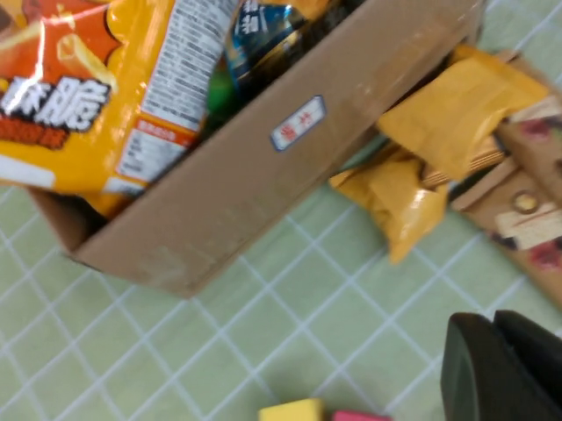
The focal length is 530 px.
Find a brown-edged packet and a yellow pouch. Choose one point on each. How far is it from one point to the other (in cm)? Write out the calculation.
Brown-edged packet: pixel (506, 203), depth ≈ 37.0 cm
Yellow pouch: pixel (445, 120), depth ≈ 36.3 cm
Difference across the image ≈ 7.2 cm
Depth difference = 37.0 - 36.3 = 0.7 cm
Total distance = √(difference across the image² + depth difference²) = √(7.2² + 0.7²) = 7.2 cm
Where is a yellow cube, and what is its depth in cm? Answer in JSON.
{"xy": [309, 405], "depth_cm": 34.2}
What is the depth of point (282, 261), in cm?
41.9
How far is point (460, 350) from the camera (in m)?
0.099
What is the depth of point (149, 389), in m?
0.410
